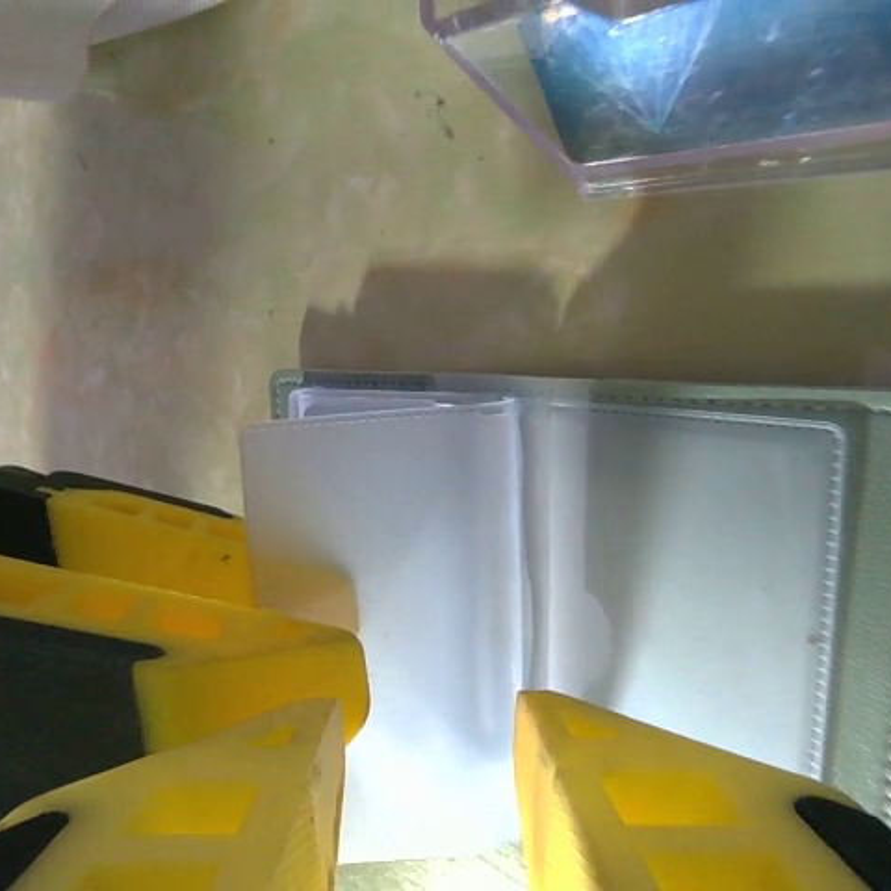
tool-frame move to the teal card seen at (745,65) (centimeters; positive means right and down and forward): [+4.6, -7.9, +4.7]
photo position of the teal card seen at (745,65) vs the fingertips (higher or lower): higher
